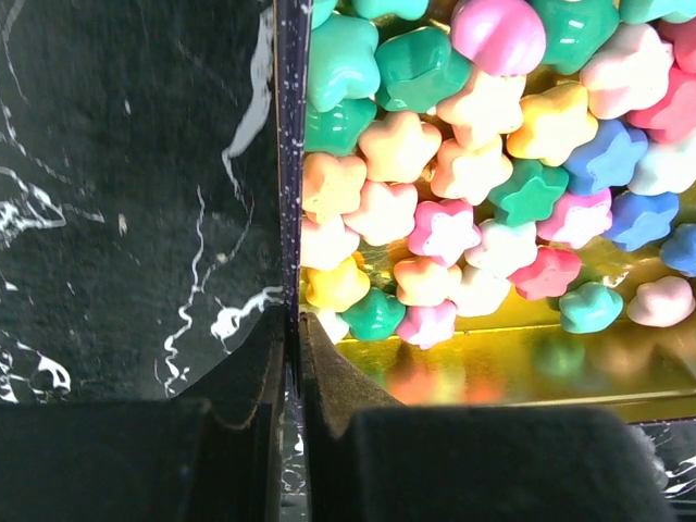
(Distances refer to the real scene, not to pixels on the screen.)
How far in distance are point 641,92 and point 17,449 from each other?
149 mm

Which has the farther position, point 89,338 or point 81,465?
point 89,338

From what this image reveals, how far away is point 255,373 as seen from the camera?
9.1 cm

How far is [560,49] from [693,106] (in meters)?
0.046

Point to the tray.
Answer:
(289, 163)

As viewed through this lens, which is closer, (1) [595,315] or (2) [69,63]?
(2) [69,63]

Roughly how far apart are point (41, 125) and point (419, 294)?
0.436 feet

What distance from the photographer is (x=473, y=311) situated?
185 millimetres

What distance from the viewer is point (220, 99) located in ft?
0.435

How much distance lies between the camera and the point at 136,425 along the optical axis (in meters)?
0.031

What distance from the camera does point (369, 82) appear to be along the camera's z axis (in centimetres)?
11.3

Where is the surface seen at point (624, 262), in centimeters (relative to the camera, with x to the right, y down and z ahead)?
(10.7, 0.1, 19.4)

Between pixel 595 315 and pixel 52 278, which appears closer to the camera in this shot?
pixel 52 278

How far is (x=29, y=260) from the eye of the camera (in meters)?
0.160

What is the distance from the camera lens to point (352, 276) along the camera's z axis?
0.543 ft

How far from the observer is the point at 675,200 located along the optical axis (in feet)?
0.527

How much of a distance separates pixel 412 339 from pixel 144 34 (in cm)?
13.6

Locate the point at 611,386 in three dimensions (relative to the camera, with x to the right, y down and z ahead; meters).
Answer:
(0.101, 0.049, 0.191)
